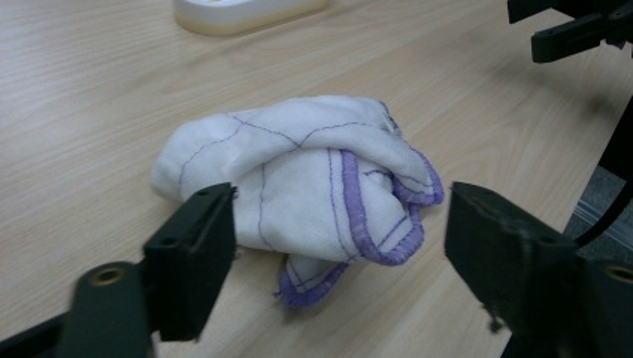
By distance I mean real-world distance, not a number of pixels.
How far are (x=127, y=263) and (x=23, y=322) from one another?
0.102 meters

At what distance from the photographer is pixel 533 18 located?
0.422 m

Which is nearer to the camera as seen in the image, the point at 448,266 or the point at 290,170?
the point at 290,170

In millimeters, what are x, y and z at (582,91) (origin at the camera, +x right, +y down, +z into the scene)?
(263, -87, 318)

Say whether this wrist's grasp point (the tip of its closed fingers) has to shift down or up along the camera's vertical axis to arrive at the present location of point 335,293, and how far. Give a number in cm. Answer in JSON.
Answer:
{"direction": "down", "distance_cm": 4.6}

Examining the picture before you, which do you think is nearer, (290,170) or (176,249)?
(176,249)

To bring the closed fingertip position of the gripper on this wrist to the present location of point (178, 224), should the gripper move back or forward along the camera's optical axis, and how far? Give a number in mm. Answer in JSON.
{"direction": "back", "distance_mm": 42}

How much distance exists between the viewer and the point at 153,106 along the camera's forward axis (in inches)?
8.16

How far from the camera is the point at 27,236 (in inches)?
5.67

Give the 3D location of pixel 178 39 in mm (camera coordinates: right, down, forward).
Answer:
(-111, -112, 258)

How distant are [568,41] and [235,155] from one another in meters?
0.252

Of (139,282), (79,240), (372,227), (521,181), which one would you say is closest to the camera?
(139,282)

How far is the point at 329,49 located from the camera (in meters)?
0.286

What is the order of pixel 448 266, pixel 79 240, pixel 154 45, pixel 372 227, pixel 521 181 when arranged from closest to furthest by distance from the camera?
pixel 372 227
pixel 79 240
pixel 448 266
pixel 521 181
pixel 154 45

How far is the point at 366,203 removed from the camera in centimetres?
12.4

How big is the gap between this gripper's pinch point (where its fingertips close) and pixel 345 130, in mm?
40

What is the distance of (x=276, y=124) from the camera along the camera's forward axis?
0.145 metres

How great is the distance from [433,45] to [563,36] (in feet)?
0.380

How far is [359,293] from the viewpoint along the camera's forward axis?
0.505 ft

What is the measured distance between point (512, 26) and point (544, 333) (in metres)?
0.439

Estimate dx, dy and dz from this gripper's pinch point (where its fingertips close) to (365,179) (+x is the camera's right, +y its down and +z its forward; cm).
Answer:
(1.0, -0.7, 1.9)

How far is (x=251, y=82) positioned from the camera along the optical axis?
9.42 inches

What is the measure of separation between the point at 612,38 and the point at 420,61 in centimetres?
13.4

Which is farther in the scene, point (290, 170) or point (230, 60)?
point (230, 60)

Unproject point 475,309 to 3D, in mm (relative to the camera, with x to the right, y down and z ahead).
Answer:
(78, 64, 159)

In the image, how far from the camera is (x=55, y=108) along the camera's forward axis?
0.193 meters

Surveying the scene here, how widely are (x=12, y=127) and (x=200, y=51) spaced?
0.129 metres
